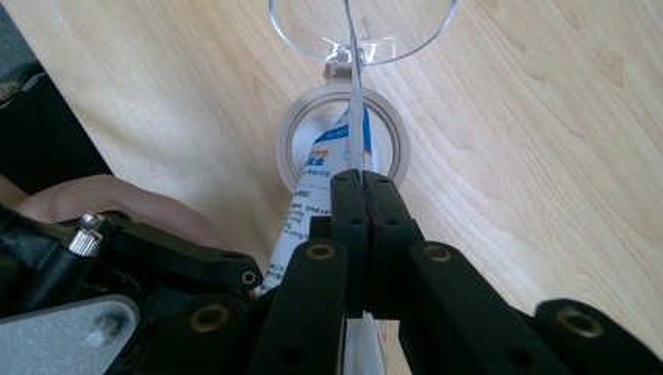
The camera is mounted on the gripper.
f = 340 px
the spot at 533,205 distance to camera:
30.2 cm
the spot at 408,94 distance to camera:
29.7 cm
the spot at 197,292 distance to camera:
13.4 cm
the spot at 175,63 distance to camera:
28.2 cm
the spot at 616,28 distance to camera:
31.6 cm
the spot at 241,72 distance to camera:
28.6 cm
